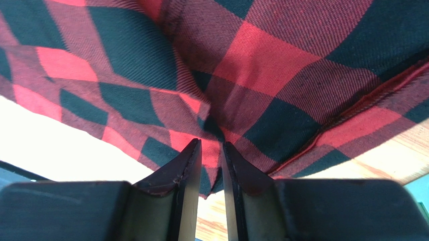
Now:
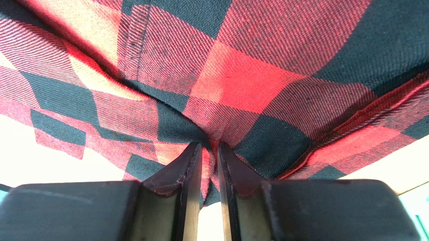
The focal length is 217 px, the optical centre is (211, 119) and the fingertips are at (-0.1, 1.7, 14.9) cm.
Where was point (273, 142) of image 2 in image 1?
[284, 127]
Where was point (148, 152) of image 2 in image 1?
[163, 136]
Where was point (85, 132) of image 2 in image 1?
[107, 112]
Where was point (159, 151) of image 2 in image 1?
[173, 136]
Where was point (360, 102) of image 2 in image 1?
[366, 88]
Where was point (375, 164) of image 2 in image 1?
[378, 148]
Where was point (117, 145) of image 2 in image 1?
[136, 127]
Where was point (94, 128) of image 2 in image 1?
[116, 109]
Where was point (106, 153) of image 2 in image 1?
[125, 134]
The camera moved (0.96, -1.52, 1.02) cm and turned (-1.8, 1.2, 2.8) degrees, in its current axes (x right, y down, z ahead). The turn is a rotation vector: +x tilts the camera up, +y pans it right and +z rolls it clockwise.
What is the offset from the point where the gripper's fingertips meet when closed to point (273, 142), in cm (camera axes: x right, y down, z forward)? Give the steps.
Match in image 1: (284, 127)
Lens distortion: small
Without the rotation = (284, 127) rotated by (1.8, -1.2, -2.8) degrees = (279, 117)
Shift in y = 117 − 142 = -25 px
Pixels from centre = 117 − 119 = -2 px
Depth = (focal length × move down − pixels from centre × move ahead) ÷ shift = (217 × (-1.52) − (-2) × 1.02) ÷ (-25) = (-329.84 − (-2.04)) ÷ (-25) = -327.8 ÷ (-25) = 13.1 cm
Right of the camera = (x − centre x) × depth ÷ focal length = (273 − 211) × 13.1 ÷ 217 = 3.7 cm
Down from the camera = (y − centre y) × depth ÷ focal length = (142 − 119) × 13.1 ÷ 217 = 1.4 cm
From the fingertips = (right, down, depth) − fingertips = (3.7, 1.4, 13.1) − (-0.1, 1.7, 14.9) = (3.8, -0.3, -1.8) cm
Between the fingers? maybe
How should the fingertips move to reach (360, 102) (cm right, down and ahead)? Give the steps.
Match in image 1: (366, 88)
Lens distortion: small
Without the rotation = (366, 88) rotated by (1.8, -1.2, -2.8) degrees = (358, 74)
Shift in y = 74 − 102 = -28 px
Pixels from centre = 74 − 119 = -45 px
Depth = (focal length × move down − pixels from centre × move ahead) ÷ shift = (217 × (-1.52) − (-45) × 1.02) ÷ (-28) = (-329.84 − (-45.9)) ÷ (-28) = -283.94 ÷ (-28) = 10.1 cm
Right of the camera = (x − centre x) × depth ÷ focal length = (360 − 211) × 10.1 ÷ 217 = 6.9 cm
Down from the camera = (y − centre y) × depth ÷ focal length = (102 − 119) × 10.1 ÷ 217 = -0.8 cm
From the fingertips = (right, down, depth) − fingertips = (6.9, -0.8, 10.1) − (-0.1, 1.7, 14.9) = (7.0, -2.5, -4.8) cm
Between the fingers? no
